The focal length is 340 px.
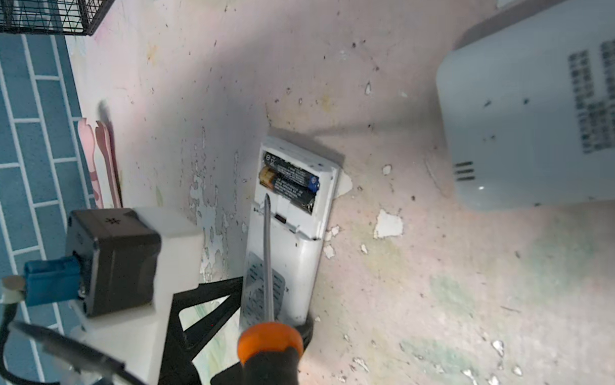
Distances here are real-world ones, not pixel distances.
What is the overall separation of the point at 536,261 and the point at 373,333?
3.37 inches

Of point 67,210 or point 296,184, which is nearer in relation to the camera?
point 296,184

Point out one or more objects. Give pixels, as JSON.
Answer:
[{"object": "screwdriver", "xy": [267, 344]}]

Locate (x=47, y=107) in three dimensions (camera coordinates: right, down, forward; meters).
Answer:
(-0.428, -0.130, 0.525)

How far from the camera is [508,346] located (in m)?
0.142

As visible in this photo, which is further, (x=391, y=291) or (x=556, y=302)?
(x=391, y=291)

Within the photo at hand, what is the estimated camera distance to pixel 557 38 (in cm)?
10.8

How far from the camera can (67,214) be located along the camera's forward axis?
53.5 centimetres

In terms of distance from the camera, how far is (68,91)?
0.549m

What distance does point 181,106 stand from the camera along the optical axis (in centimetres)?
28.9

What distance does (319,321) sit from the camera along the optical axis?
213 millimetres

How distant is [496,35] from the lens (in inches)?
4.69

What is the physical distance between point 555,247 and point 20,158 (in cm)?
65.2

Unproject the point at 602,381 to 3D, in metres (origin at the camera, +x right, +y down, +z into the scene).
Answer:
(0.099, 0.060, 0.124)

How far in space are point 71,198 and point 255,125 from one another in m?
0.487

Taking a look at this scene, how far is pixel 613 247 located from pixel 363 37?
0.117 meters

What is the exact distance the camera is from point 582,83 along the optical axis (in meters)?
0.105

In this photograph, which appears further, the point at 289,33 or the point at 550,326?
the point at 289,33
